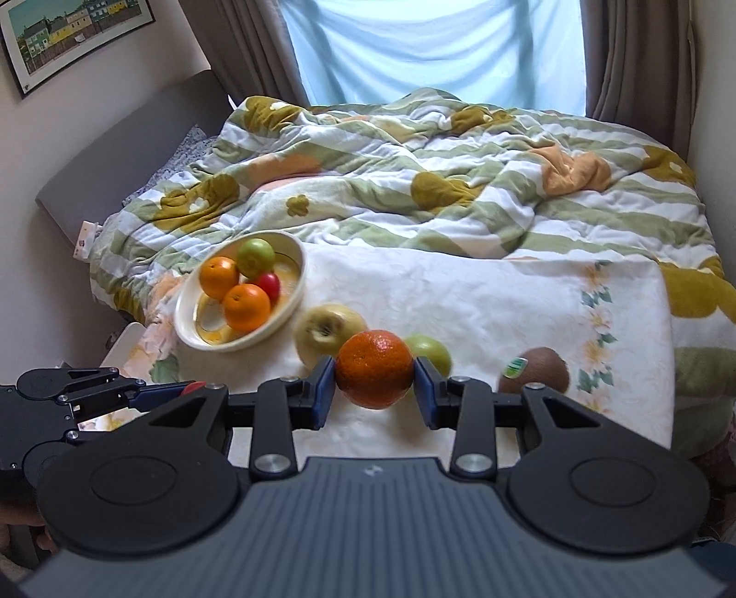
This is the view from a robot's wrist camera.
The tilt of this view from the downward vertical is 43 deg.
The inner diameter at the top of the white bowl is 18.6 cm.
